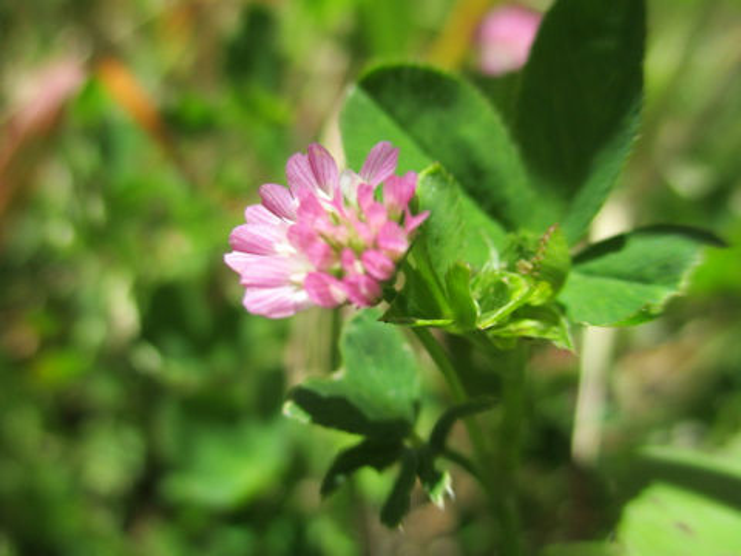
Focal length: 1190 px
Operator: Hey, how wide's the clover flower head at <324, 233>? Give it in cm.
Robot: 1.2 centimeters.
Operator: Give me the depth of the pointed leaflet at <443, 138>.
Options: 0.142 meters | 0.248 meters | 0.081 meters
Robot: 0.081 meters
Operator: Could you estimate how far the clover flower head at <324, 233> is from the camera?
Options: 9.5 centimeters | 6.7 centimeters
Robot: 6.7 centimeters
